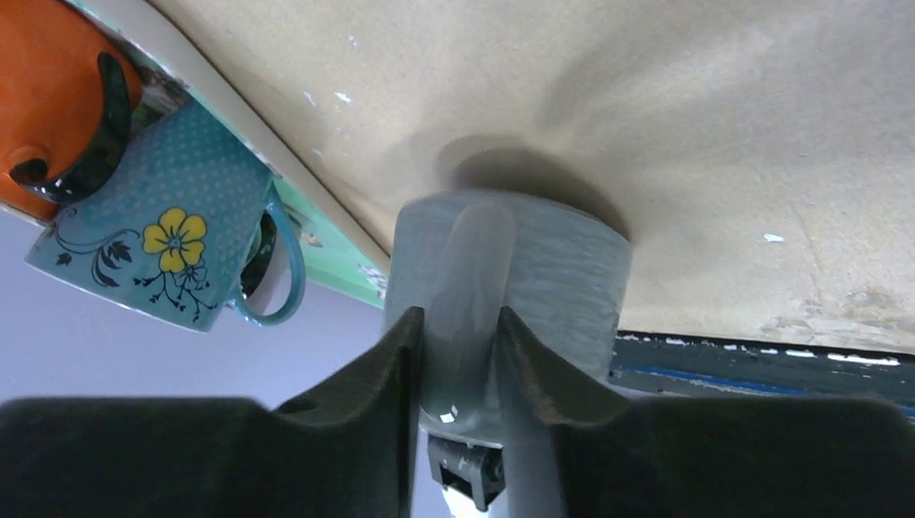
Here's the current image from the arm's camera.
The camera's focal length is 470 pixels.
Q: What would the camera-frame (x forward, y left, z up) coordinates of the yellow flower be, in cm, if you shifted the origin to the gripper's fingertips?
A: (5.8, 13.0, 2.9)
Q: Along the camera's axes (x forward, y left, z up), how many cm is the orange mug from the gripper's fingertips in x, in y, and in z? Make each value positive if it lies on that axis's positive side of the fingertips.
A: (4.7, 16.6, 9.1)
